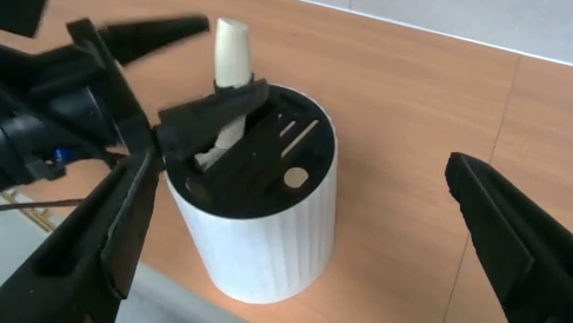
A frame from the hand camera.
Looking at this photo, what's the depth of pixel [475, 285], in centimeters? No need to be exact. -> around 42 cm
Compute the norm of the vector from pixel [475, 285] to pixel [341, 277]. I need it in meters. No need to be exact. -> around 0.15 m
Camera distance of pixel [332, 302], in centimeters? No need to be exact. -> around 42 cm
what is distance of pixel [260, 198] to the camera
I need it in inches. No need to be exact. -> around 12 in
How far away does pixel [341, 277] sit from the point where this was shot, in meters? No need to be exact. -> around 0.43 m
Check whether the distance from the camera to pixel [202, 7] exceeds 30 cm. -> yep
